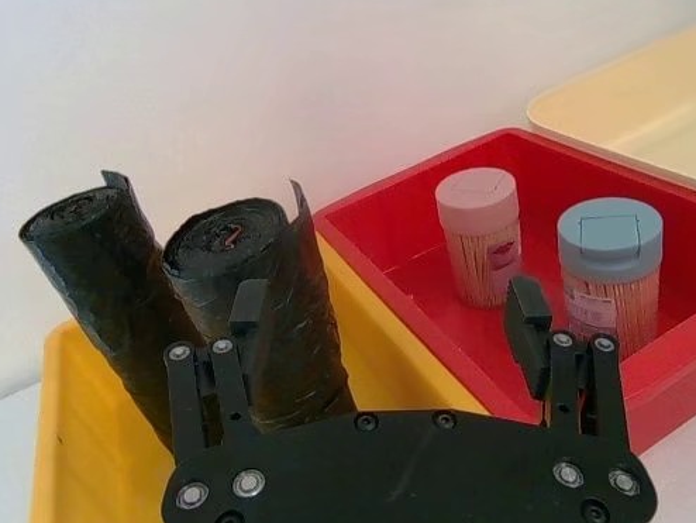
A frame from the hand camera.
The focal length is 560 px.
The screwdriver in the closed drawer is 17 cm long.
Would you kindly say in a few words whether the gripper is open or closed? It is open.
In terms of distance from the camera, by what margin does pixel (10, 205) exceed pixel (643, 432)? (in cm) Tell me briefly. About 15.2 cm further away.
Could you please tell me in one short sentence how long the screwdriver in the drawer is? The screwdriver is 17 cm long.
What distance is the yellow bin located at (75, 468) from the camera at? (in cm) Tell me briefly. Roughly 27.5 cm.
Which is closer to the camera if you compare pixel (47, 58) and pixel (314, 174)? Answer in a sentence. The closer one is pixel (47, 58).
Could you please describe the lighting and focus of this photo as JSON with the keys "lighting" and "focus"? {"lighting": "bright", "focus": "mostly clear, slightly soft"}
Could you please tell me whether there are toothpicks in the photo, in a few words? Yes, there are.
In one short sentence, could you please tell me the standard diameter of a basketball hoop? A standard basketball hoop is 18 inches (about 46 cm) in diameter.
